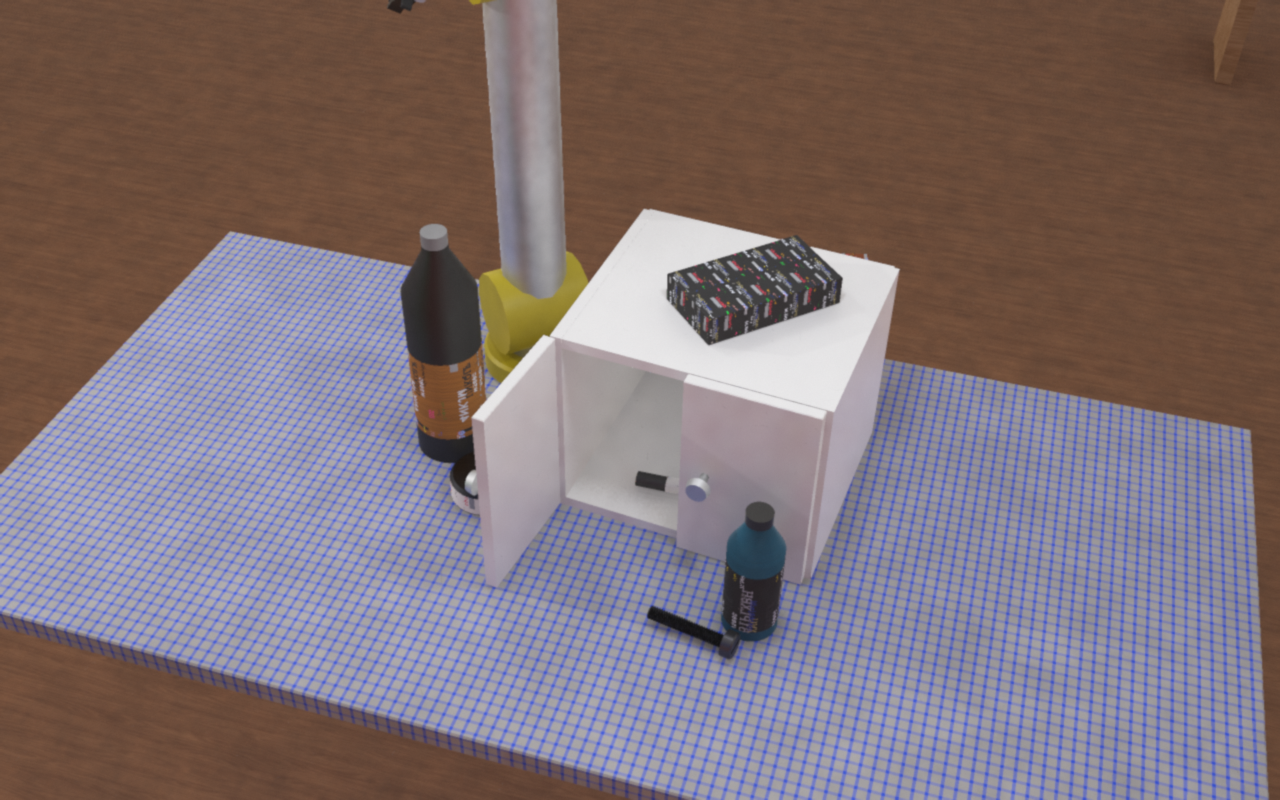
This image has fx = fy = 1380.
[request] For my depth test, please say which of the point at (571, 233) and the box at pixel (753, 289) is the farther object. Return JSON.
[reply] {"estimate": "point at (571, 233)"}
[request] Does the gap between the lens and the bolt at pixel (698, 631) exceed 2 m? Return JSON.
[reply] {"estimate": false}
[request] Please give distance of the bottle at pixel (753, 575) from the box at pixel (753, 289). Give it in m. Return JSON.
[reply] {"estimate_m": 0.31}
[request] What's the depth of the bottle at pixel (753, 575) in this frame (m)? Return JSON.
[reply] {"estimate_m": 1.43}
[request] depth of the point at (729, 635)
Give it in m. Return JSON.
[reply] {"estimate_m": 1.46}
